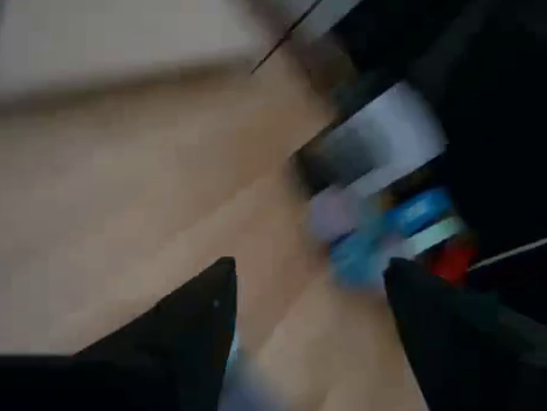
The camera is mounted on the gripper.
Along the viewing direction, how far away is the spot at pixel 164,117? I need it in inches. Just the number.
18.4

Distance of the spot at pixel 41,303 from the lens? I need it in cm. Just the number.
28.3

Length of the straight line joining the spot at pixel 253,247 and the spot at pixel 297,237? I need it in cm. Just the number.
9.6

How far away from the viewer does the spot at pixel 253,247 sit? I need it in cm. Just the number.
46.3

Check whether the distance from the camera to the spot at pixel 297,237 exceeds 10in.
Yep.

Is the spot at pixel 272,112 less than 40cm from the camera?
Nope.

